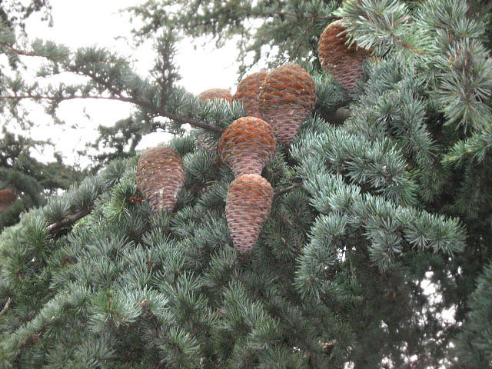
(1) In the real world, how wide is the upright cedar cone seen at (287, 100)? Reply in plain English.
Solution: I'd put it at 7 cm.
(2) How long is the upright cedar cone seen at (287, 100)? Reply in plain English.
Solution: It measures roughly 9 cm.
